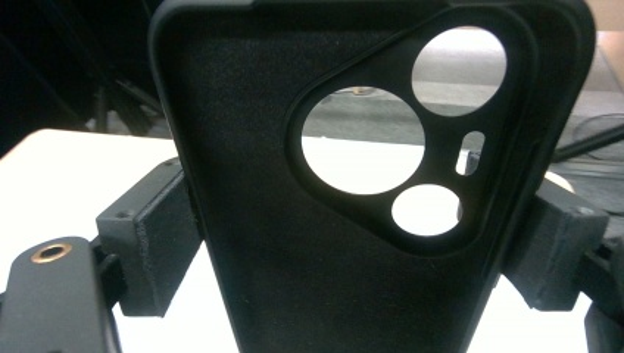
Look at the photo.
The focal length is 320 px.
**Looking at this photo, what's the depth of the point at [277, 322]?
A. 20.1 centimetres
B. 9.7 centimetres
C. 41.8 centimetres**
B.

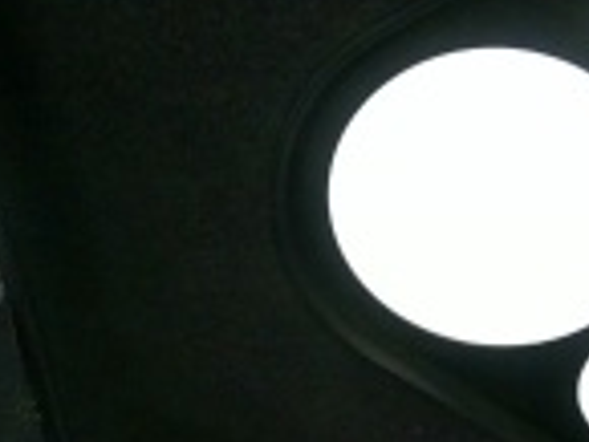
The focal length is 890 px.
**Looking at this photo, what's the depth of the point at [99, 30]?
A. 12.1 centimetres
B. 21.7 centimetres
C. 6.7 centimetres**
C.

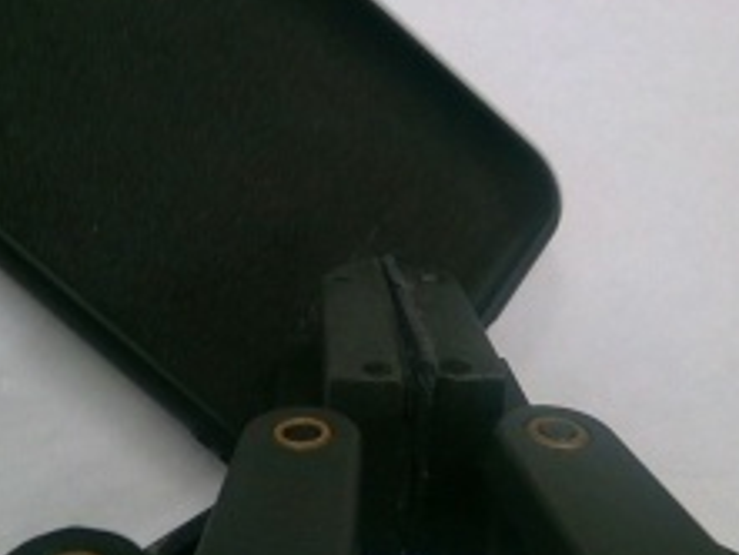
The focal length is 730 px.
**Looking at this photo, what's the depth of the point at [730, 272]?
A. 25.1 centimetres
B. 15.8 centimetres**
B.

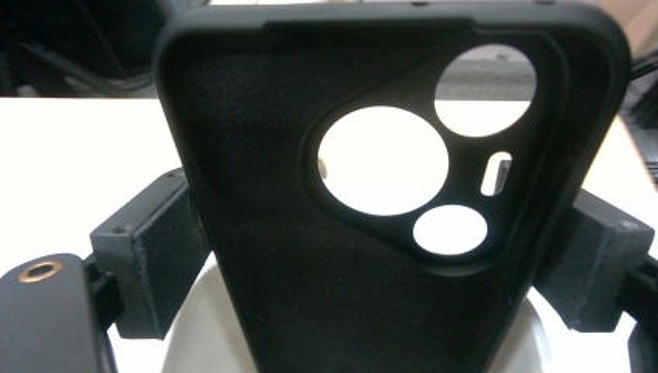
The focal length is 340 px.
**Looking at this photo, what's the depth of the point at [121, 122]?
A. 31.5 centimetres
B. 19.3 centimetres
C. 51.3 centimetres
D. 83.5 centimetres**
A.

